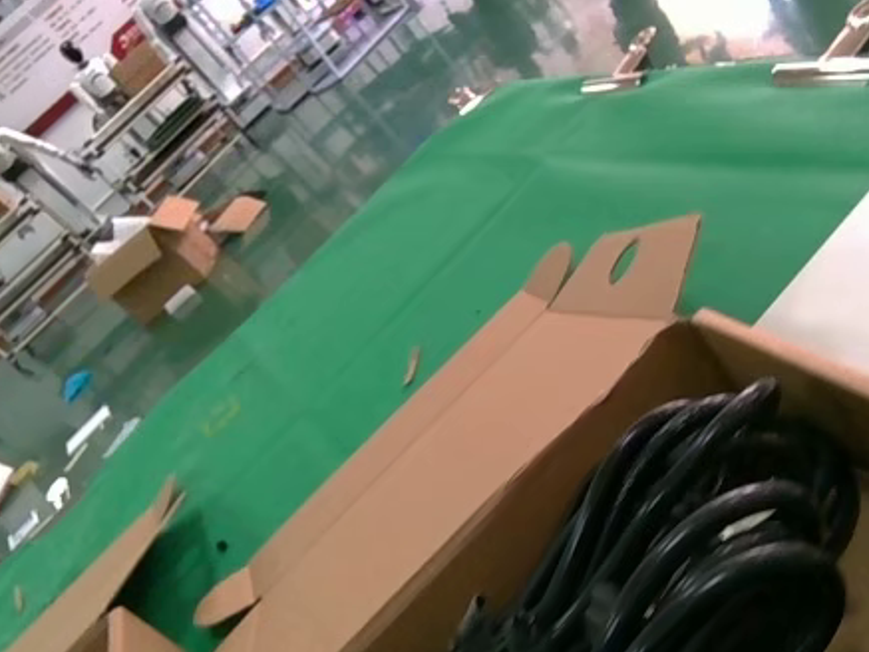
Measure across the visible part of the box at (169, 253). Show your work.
Physical size ≈ 60.1 cm
Endpoints: (116, 303), (199, 226)
Size in pixels = √((199 − 116)² + (303 − 226)²) = 113 px
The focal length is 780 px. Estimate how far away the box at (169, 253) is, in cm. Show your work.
Distance from the camera = focal length × physical size ÷ size in pixels = 780 × 60.1 ÷ 113 = 414.8 cm
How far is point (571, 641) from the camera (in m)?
0.215
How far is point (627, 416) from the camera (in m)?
0.284
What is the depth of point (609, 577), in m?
0.208
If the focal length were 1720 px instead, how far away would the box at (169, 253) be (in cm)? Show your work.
Distance from the camera = focal length × physical size ÷ size in pixels = 1720 × 60.1 ÷ 113 = 914.8 cm
